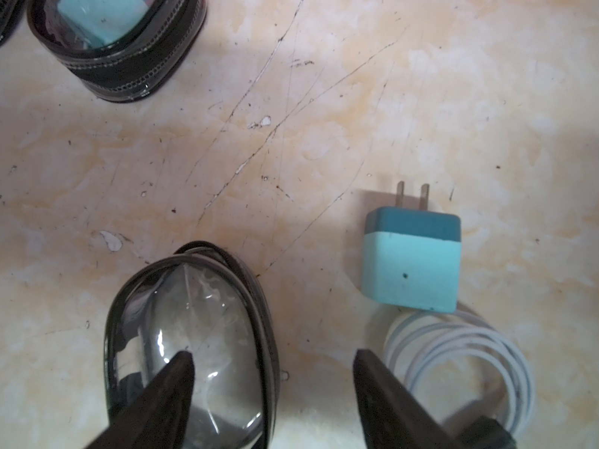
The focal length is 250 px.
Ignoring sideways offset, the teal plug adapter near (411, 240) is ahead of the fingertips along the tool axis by 4 centimeters.
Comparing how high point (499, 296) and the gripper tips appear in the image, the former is higher.
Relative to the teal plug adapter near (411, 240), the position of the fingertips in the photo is lower.
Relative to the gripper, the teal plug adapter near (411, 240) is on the right.
